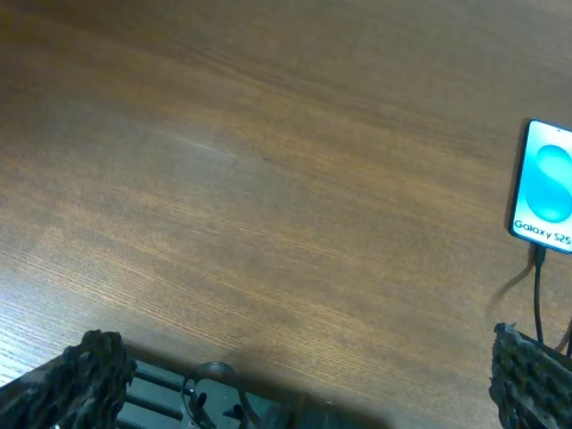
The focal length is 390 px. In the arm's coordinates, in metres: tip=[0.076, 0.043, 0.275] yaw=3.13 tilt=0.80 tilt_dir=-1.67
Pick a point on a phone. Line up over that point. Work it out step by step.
Phone: pixel (546, 213)
Going straight down, the gripper lands at: (282, 351)
Offset right in the picture ~ 0.289 m
Offset up in the picture ~ 0.147 m
Picture right, in the arm's axes = (cos(yaw), sin(yaw)) = (cos(3.13), sin(3.13)) = (-1.000, 0.012)
Picture up, in the arm's axes = (-sin(yaw), cos(yaw)) = (-0.012, -1.000)
Move = offset right * picture right + offset up * picture up = 0.289 * (-1.000, 0.012) + 0.147 * (-0.012, -1.000) = (-0.291, -0.144) m
Target = tip + move = (0.076, 0.043) + (-0.291, -0.144) = (-0.215, -0.101) m
Length of the move = sqrt((-0.291)**2 + (-0.144)**2) = 0.325 m
Already lined up (within 0.02 m)? 0.325 >= 0.02, so no
